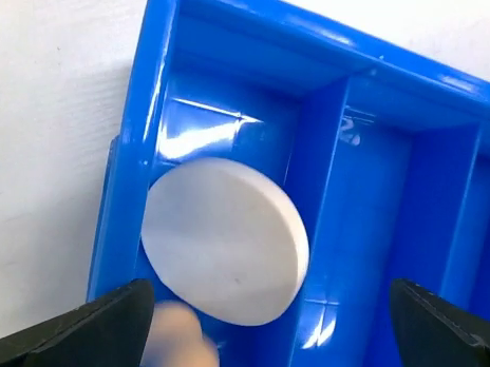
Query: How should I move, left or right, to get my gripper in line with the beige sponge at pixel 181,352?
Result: It's left for the beige sponge at pixel 181,352.
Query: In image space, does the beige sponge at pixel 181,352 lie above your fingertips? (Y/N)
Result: N.
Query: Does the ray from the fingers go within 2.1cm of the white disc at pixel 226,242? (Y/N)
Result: N.
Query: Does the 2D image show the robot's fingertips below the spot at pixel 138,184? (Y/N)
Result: Y.
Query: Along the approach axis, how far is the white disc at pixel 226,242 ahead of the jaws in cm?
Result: 5.0cm forward.
